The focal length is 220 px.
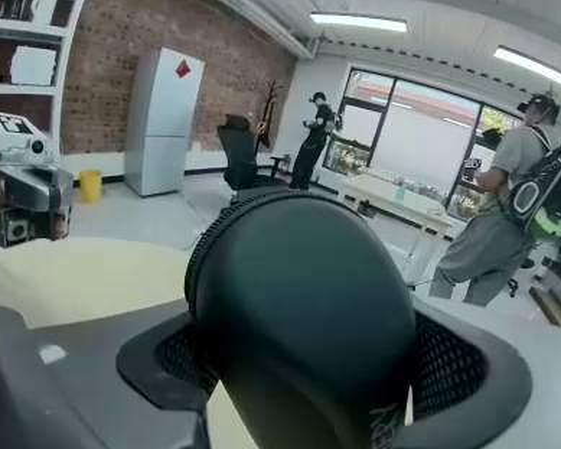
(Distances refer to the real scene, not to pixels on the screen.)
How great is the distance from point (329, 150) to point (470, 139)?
283.3 cm

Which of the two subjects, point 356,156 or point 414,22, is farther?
point 356,156

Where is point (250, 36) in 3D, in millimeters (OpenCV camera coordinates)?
(-596, -2972, 2755)

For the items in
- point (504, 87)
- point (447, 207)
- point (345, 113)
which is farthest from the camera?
point (345, 113)

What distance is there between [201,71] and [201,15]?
104.3 cm

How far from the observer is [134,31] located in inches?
63.72

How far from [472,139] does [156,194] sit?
498.5 centimetres

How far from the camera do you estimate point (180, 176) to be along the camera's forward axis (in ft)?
8.264

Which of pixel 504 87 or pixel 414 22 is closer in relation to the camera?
pixel 414 22

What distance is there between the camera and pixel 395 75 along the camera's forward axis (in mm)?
3114

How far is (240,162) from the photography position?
2.197 m

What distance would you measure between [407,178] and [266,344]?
4426 millimetres

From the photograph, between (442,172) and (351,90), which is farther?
(351,90)

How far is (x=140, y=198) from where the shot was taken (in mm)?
2257

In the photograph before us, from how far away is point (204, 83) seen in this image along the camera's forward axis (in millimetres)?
2691

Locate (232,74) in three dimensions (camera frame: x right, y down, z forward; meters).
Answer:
(-0.829, -2.334, 2.961)

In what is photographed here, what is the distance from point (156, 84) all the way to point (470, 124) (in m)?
4.719

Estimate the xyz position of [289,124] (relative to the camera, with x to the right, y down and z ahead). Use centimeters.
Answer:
(15.1, -215.9, 442.4)

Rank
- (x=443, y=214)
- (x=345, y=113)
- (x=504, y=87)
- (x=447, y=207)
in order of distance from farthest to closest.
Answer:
(x=345, y=113), (x=447, y=207), (x=504, y=87), (x=443, y=214)

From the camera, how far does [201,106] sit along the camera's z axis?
9.403 ft

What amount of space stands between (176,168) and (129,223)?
2.893ft

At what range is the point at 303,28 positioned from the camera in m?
2.965

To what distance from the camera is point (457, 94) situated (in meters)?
2.661
